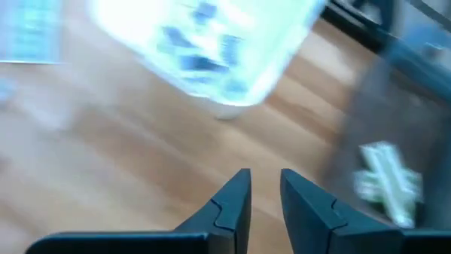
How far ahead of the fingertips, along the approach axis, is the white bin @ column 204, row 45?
Estimated 18.6 centimeters.
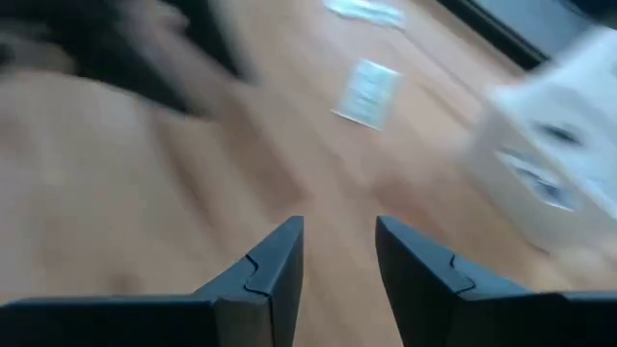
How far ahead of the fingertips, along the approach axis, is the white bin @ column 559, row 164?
Estimated 10.3 centimeters.
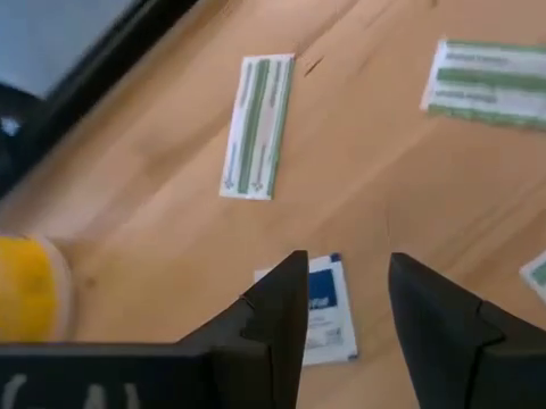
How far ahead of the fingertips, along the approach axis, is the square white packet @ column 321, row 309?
Estimated 5.8 centimeters.
